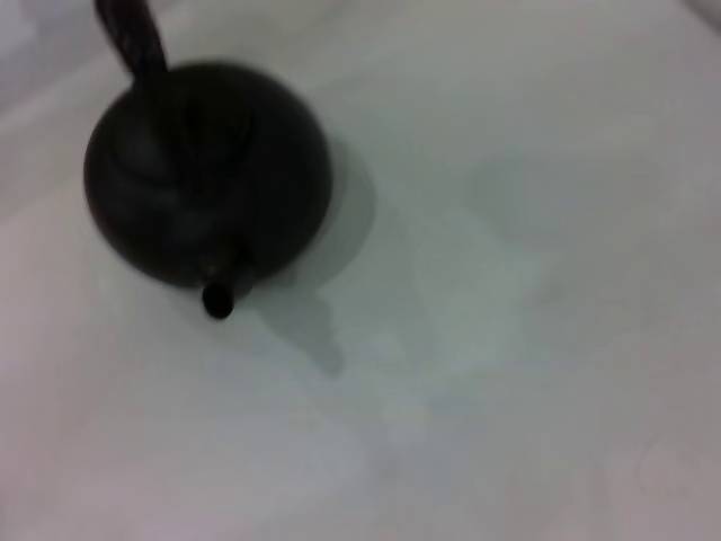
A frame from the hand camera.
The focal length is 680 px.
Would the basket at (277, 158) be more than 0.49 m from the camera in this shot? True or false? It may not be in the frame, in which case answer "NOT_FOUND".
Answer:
NOT_FOUND
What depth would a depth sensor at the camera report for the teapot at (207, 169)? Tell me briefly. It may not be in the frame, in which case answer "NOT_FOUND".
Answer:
0.296 m or so.
